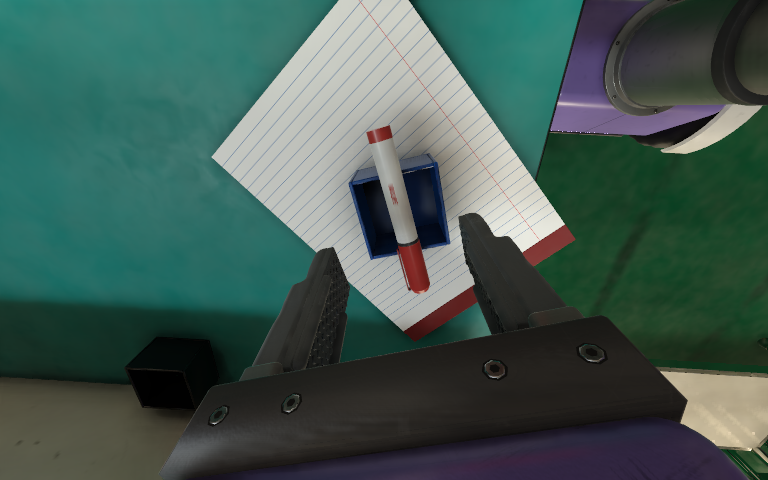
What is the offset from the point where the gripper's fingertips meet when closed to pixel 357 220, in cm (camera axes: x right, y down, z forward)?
(-3.6, -2.7, 13.4)

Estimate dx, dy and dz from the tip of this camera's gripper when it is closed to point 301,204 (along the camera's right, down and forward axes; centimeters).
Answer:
(-9.1, -4.3, 12.9)

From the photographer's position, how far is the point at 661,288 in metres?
1.168

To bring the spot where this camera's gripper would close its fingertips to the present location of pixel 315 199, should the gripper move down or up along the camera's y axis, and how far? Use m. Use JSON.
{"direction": "up", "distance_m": 0.047}

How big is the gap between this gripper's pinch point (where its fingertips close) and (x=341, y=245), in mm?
156

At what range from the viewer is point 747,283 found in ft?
3.758

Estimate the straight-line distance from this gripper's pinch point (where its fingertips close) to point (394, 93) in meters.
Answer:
0.156

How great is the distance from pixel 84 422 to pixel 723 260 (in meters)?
1.861

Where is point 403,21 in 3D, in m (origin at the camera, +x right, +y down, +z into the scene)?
(0.015, -0.168, 0.218)

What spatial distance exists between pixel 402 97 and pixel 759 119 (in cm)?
137.2

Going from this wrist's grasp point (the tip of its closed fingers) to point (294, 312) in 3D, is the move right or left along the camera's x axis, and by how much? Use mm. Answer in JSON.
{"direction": "left", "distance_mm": 42}

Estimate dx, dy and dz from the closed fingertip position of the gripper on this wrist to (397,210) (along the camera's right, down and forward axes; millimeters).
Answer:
(1, -29, 58)

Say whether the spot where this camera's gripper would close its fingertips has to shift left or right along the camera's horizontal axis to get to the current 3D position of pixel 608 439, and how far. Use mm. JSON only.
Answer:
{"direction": "right", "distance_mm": 24}

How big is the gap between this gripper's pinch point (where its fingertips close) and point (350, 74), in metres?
0.169

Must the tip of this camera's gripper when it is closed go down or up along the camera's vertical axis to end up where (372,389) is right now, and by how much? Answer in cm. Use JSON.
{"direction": "down", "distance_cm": 2.4}

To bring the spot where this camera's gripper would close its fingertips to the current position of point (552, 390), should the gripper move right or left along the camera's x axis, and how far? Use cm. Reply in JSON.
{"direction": "right", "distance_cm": 2.0}

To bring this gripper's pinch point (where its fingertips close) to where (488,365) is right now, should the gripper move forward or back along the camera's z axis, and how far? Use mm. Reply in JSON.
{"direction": "back", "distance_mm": 97}

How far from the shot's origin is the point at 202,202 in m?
0.293

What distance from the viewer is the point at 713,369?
3.556 ft

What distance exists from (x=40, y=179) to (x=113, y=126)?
0.356ft
